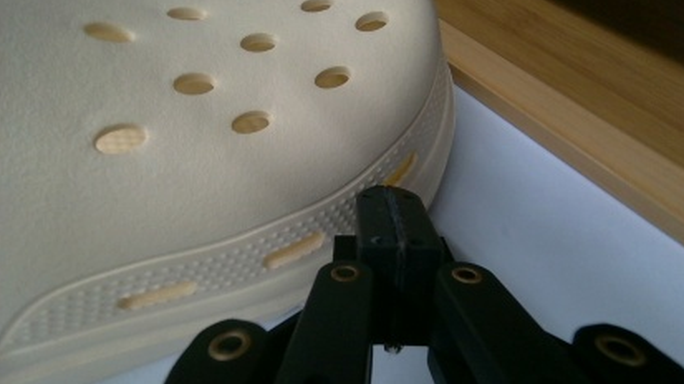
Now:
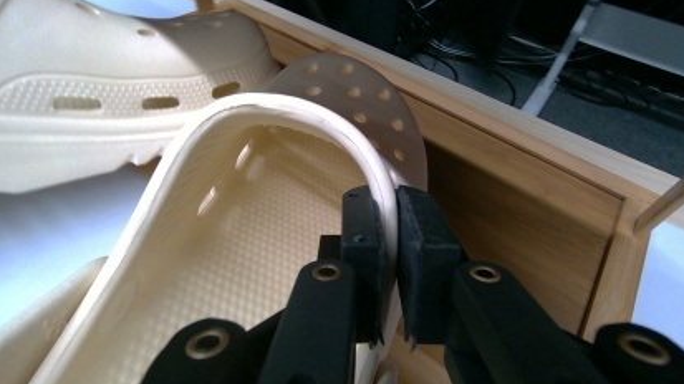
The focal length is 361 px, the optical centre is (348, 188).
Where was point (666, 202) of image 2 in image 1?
out of view
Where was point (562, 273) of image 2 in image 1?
out of view
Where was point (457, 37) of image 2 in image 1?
out of view
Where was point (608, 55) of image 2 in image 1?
out of view
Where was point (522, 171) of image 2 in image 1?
out of view
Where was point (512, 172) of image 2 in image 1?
out of view
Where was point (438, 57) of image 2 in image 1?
out of view
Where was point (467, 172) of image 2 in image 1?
out of view
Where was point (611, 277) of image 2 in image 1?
out of view
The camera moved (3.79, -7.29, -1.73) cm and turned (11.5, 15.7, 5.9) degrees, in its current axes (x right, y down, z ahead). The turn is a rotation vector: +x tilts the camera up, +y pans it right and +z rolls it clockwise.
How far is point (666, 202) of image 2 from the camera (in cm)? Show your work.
Same point in image 1: out of view, so can't triangulate
Depth ≈ 22.6 cm
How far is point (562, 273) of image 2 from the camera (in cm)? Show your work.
Same point in image 1: out of view, so can't triangulate
Depth ≈ 21.6 cm
